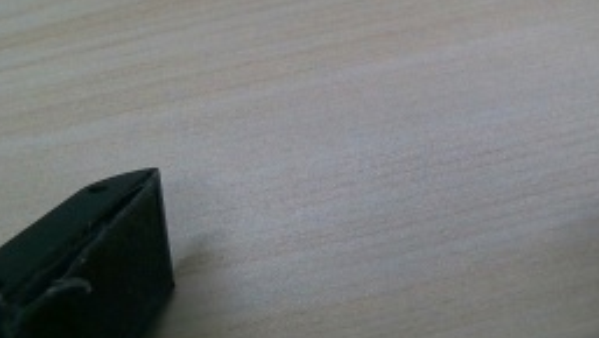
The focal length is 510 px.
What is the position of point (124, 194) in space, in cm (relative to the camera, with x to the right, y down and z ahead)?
(-2.7, 0.4, 8.4)

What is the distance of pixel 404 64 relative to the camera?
0.120 metres

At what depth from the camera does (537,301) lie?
0.312 feet

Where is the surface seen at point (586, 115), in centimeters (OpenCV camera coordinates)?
(6.5, -1.2, 10.7)

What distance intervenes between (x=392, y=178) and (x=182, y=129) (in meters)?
0.050

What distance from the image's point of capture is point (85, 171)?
12.4 cm

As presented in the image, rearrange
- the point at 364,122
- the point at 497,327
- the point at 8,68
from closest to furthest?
the point at 497,327, the point at 364,122, the point at 8,68

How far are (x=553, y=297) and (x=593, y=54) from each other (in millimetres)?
59

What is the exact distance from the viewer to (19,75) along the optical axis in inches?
5.37

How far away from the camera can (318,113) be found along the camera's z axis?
119 millimetres

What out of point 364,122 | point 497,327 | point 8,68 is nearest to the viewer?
point 497,327

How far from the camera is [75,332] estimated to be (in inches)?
2.81

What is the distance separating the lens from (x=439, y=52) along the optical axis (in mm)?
119

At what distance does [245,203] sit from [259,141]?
0.015 metres

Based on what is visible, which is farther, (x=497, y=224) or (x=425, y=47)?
(x=425, y=47)

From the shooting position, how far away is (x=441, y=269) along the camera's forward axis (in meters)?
0.101

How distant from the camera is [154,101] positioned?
126 millimetres

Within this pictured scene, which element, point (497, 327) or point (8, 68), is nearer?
point (497, 327)

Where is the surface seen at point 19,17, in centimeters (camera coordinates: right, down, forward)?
(-7.3, -4.0, 14.4)

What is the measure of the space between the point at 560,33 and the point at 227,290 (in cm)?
9.8

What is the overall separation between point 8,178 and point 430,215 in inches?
3.79

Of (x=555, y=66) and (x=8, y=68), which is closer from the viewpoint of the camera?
(x=555, y=66)
